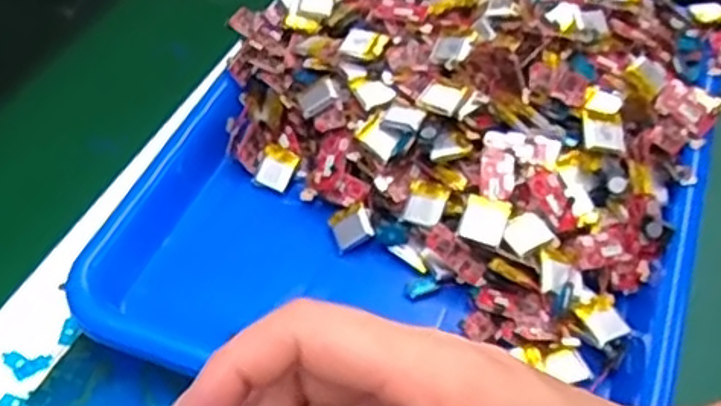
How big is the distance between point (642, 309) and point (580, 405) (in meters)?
0.172

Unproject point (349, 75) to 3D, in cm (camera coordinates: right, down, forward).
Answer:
(-0.6, -6.5, 44.4)

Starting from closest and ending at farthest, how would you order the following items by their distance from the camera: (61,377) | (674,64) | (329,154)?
(61,377), (329,154), (674,64)

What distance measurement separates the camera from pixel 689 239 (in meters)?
0.396

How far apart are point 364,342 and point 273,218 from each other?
20.6 centimetres

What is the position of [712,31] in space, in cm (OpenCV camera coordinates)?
(19.3, -9.4, 49.3)

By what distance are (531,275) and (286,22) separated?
0.669 ft

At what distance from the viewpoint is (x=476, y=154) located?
41.4 centimetres

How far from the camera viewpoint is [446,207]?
40.9cm

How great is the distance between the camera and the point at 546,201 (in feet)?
1.313

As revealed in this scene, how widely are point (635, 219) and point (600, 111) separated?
2.43 inches

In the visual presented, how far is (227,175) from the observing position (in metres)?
0.444

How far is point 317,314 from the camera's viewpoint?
0.774 feet

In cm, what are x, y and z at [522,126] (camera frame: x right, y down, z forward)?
(7.6, -3.6, 41.7)

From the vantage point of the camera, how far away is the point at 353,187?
42.1cm

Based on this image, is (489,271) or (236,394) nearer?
(236,394)

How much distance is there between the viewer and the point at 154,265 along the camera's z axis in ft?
1.316

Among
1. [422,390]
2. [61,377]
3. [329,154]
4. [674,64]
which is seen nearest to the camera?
[422,390]

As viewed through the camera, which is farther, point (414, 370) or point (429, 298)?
point (429, 298)

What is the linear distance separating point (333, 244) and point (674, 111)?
18.2 cm

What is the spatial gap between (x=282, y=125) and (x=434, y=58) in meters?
0.085

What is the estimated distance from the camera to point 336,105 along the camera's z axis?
1.417 ft
